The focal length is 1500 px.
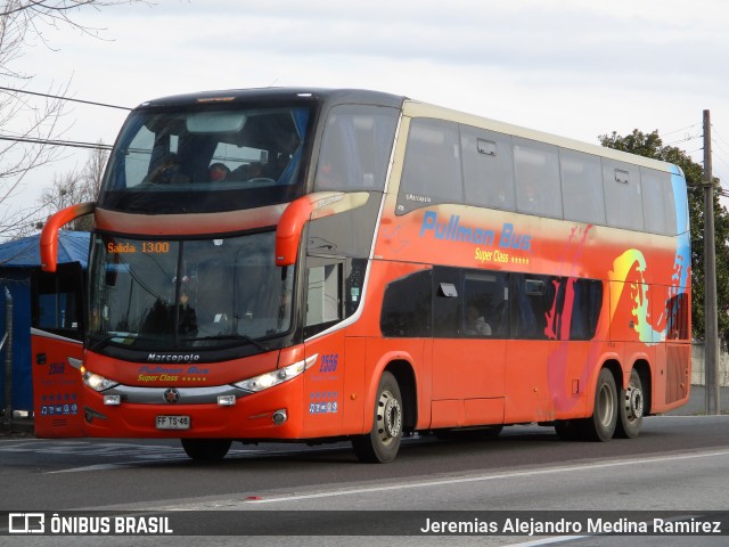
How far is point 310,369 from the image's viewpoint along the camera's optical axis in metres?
16.4

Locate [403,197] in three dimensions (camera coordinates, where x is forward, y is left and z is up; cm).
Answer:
(1812, -47, 92)

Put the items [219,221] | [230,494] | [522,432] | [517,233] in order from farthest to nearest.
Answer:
[522,432]
[517,233]
[219,221]
[230,494]

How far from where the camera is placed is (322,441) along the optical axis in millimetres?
17953

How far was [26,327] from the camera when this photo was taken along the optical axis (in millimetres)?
25438

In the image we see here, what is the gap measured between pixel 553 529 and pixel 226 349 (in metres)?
5.90

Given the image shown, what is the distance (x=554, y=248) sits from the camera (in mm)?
21969

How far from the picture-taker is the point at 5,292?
25.4 meters

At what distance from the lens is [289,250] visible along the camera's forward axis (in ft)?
51.3

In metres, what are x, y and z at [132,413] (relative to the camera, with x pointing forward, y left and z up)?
(16.38, 2.53, -1.52)

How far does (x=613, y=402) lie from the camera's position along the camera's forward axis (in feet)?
78.8

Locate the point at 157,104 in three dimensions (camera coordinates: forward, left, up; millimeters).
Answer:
(17547, 2418, 1978)

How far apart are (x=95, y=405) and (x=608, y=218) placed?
10.1m

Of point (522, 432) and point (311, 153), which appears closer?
point (311, 153)

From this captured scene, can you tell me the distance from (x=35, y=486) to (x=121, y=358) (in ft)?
7.19

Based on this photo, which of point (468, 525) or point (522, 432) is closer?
point (468, 525)

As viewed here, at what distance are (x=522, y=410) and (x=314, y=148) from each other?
630cm

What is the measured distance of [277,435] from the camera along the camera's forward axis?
633 inches

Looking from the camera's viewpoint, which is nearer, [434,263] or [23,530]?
[23,530]

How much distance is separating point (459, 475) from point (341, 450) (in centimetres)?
520

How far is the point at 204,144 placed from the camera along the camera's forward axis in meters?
17.0

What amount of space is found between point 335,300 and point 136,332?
225 centimetres

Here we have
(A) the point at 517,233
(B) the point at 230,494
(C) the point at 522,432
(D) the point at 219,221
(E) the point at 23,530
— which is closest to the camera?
(E) the point at 23,530
